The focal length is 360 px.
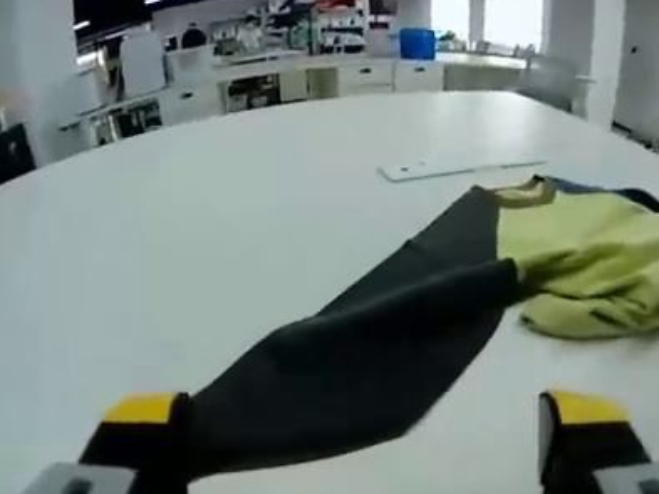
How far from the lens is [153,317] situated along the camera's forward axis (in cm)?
27.5

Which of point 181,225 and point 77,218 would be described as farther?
point 77,218

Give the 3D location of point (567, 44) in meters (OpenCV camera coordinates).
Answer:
(2.754, -2.452, 2.975)

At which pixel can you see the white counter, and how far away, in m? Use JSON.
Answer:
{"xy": [145, 258], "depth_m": 0.352}

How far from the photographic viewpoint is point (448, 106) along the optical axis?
0.82 m

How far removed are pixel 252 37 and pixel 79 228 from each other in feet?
18.39

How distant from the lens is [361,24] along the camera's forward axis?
4.68 m

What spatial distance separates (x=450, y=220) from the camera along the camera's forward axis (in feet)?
1.17

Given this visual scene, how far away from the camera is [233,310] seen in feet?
0.91

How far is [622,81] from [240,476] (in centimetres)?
527.9

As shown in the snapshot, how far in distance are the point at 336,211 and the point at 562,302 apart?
0.25 metres

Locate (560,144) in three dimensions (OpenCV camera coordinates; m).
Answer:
(0.455, -0.207, 0.573)

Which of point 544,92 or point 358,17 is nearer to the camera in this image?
point 544,92

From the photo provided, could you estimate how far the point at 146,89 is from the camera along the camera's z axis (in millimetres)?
1921

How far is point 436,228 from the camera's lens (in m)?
0.34

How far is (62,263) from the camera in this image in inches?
14.41

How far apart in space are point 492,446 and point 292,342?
145 millimetres

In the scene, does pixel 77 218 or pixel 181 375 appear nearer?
pixel 181 375
